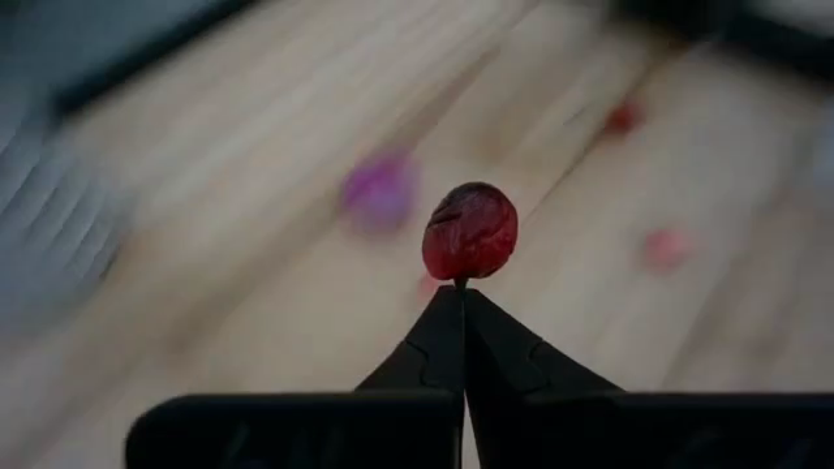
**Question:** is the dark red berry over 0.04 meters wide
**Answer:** No.

